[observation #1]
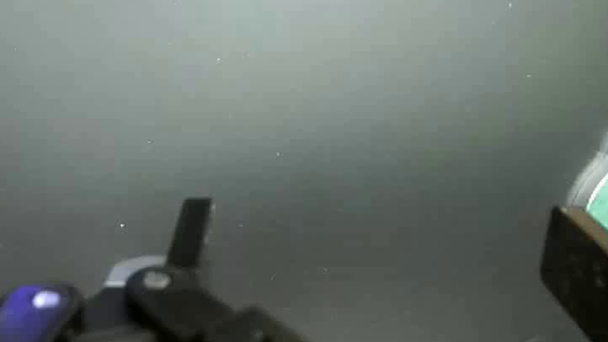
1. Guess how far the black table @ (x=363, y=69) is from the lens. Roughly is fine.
The depth is 21 inches.
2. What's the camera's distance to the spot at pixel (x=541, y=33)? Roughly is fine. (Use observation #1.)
It's roughly 22 inches from the lens.
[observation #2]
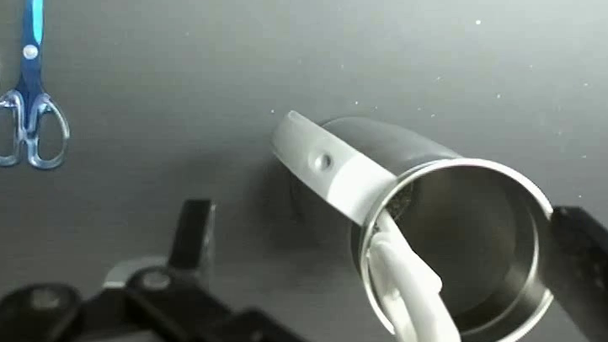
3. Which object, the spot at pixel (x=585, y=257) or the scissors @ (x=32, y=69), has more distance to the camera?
That would be the scissors @ (x=32, y=69).
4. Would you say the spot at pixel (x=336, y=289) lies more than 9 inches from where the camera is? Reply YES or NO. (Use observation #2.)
YES
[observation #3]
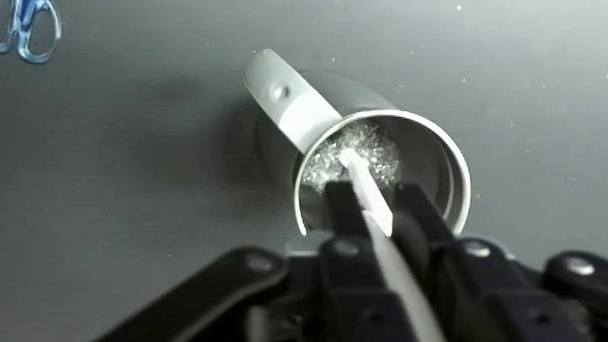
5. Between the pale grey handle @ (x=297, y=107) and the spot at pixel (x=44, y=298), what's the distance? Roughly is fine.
About 14 inches, straight-line.
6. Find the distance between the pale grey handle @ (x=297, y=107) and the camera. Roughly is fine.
It's about 12 inches away.
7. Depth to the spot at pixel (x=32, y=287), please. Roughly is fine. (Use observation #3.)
21 inches, roughly.
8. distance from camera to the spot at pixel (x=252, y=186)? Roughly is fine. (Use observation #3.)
About 21 inches from the camera.
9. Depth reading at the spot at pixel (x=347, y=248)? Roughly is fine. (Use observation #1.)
It's about 22 inches away.
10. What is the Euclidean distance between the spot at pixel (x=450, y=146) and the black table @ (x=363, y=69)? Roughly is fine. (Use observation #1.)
Somewhere around 4 inches.
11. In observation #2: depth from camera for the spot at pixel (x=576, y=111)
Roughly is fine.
It's about 20 inches away.
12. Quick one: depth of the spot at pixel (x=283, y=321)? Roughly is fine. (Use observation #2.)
Around 20 inches.
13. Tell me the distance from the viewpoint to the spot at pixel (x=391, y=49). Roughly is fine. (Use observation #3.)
Roughly 20 inches from the viewpoint.
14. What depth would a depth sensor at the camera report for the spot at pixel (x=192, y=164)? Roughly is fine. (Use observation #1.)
Approximately 20 inches.
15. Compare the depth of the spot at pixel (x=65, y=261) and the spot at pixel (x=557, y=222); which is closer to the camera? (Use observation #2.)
The spot at pixel (x=557, y=222) is nearer.
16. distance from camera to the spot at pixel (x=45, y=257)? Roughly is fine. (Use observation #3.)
Its depth is about 20 inches.
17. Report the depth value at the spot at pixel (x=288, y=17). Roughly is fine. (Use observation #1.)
Approximately 20 inches.
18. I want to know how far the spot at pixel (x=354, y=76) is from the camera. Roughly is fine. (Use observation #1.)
Depth: 21 inches.
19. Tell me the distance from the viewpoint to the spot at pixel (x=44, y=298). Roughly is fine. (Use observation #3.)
21 inches from the camera.
